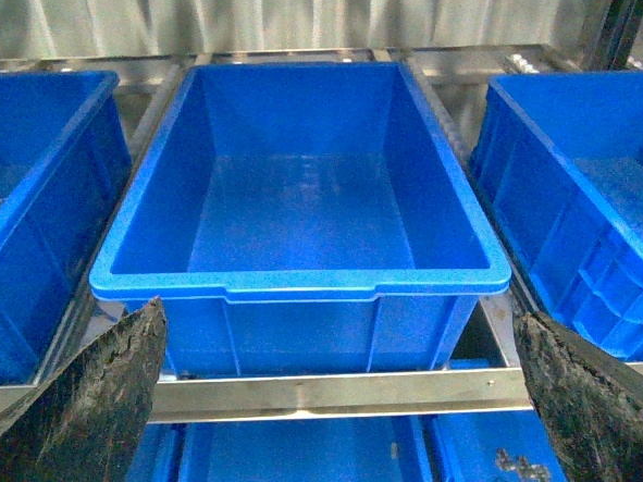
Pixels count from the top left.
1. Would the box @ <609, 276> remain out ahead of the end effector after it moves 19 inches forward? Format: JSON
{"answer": false}
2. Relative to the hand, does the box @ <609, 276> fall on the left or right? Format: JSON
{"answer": "right"}
